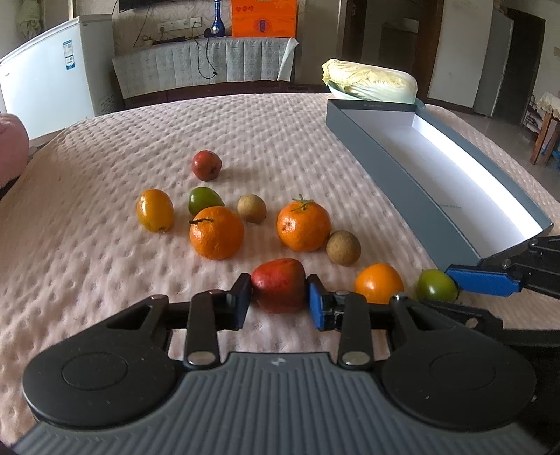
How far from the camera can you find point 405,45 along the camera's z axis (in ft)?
7.67

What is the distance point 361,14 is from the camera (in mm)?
2461

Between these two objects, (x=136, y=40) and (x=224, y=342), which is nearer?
(x=224, y=342)

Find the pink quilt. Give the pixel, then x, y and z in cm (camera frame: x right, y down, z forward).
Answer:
(105, 280), at (-13.5, 4.7, 16.6)

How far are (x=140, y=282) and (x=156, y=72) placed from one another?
1.76m

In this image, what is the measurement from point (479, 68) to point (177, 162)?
3.34 m

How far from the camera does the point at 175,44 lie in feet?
4.36

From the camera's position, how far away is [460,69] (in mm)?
1958

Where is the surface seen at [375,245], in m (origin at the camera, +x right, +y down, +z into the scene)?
(0.079, 0.021, 0.205)

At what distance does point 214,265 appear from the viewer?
186mm

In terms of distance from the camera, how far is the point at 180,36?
1546mm

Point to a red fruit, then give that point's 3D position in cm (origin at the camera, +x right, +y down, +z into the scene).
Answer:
(278,284), at (-0.1, 3.5, 13.8)

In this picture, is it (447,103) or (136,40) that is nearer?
(136,40)

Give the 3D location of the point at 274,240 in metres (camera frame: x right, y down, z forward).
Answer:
(-0.004, 0.017, 0.207)

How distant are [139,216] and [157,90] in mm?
1727

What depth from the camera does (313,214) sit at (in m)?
0.19

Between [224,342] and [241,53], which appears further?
[241,53]

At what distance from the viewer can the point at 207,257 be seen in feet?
0.60

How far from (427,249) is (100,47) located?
2.06 metres

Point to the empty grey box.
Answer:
[402, 165]
